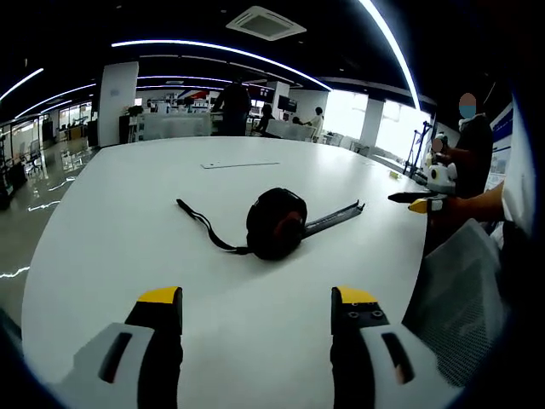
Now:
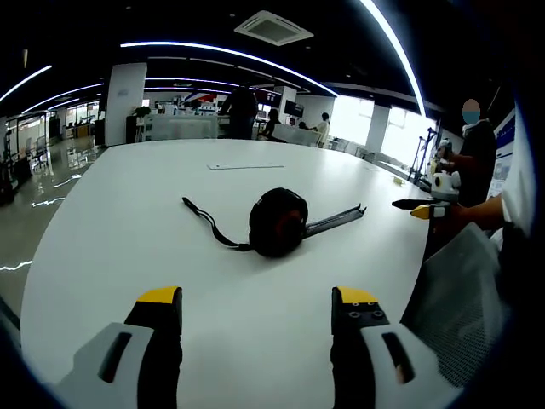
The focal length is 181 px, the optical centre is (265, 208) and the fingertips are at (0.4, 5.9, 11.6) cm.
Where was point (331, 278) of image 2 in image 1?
[331, 277]
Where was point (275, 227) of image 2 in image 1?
[274, 229]
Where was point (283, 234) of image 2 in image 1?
[282, 236]
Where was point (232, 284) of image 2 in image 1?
[230, 289]
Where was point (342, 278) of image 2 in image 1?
[342, 277]
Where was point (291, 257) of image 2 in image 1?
[290, 259]
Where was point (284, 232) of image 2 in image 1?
[282, 234]
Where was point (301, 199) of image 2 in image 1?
[300, 200]
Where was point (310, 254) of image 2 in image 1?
[309, 254]
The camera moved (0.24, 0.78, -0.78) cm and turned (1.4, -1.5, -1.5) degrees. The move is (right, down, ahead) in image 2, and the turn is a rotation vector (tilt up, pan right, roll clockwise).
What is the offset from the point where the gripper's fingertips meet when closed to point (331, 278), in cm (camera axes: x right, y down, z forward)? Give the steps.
Match in image 1: (331, 277)
Lens distortion: small
With the camera's turn undone = (331, 277) rotated by (-1.4, 1.5, 1.5) degrees = (335, 285)
Disparity in y = 285 − 278 = 7 px, too small to triangulate
Depth by eye ≈ 22.6 cm
Right of the camera ≈ 9.2 cm
Down from the camera ≈ 9.6 cm
From the fingertips = (right, down, depth) − fingertips = (9.2, 9.6, 22.6) − (0.4, 5.9, 11.6) = (8.8, 3.7, 11.0) cm
Between the fingers? no
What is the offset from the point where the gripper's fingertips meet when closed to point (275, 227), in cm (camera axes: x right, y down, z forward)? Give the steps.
Match in image 1: (274, 229)
Lens distortion: small
With the camera's turn undone = (274, 229) rotated by (-1.4, 1.5, 1.5) degrees = (278, 234)
Disparity in y = 234 − 227 = 7 px, too small to triangulate
Depth by eye ≈ 22.9 cm
Right of the camera = (x − centre x) × depth ÷ focal length = (275 − 265) × 22.9 ÷ 181 = 1.3 cm
Down from the camera = (y − centre y) × depth ÷ focal length = (227 − 208) × 22.9 ÷ 181 = 2.4 cm
From the fingertips = (right, down, depth) − fingertips = (1.3, 2.4, 22.9) − (0.4, 5.9, 11.6) = (0.9, -3.5, 11.3) cm
Between the fingers? no
